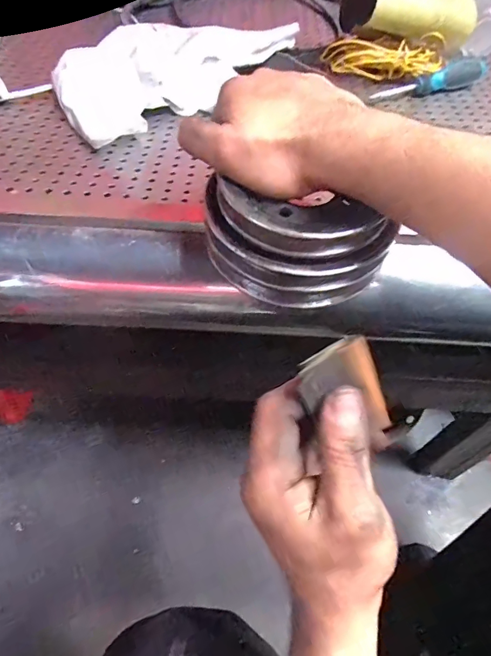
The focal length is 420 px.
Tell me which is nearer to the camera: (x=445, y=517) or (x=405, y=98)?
(x=405, y=98)

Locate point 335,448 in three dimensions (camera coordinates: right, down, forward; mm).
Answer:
(43, 58, 199)

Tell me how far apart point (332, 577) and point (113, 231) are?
0.890 feet

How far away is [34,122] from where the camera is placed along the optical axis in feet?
1.44

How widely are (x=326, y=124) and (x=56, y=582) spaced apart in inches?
33.15

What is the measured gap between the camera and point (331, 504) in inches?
7.61

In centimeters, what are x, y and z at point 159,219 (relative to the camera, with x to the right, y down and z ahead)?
(-6.8, -8.7, 33.3)

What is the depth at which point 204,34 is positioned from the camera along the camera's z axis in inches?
18.86

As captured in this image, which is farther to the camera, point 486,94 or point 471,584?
point 471,584

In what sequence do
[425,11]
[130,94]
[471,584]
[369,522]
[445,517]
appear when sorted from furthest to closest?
[445,517] > [471,584] > [425,11] > [130,94] > [369,522]

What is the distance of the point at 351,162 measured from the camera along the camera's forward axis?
226 millimetres

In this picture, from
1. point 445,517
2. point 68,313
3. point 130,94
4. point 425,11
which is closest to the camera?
point 68,313

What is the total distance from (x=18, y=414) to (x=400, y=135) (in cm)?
89.1

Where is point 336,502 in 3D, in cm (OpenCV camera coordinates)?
(4.2, 8.0, 19.2)

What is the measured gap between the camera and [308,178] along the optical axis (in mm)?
250

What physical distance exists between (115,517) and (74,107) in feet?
2.31

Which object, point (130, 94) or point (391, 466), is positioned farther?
point (391, 466)

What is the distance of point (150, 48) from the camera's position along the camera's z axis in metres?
0.44

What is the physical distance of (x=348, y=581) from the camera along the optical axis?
0.20m

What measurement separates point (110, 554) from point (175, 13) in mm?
911

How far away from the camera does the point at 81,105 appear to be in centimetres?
41.9

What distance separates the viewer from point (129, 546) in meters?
0.77

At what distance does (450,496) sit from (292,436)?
789 millimetres
